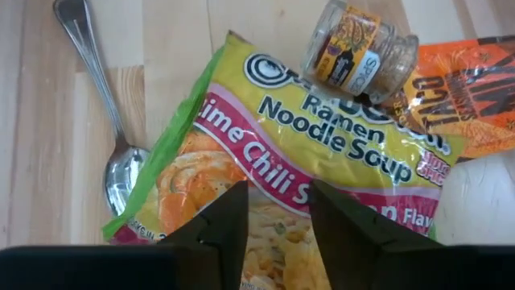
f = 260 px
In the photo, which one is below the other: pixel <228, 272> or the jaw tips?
pixel <228, 272>
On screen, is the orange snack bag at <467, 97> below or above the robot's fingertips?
above
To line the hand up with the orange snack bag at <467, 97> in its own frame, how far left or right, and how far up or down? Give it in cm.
right 11.1 cm and up 3.2 cm
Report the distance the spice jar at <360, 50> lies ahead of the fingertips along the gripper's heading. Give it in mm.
approx. 39 mm
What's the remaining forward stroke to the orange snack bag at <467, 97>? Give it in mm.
approx. 55 mm
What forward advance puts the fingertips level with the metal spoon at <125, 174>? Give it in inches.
approx. 1.2 in
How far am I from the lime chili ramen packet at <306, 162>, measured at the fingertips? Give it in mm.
approx. 16 mm
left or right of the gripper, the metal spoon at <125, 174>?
left
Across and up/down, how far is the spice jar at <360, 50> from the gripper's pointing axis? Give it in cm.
right 3.9 cm and up 5.7 cm
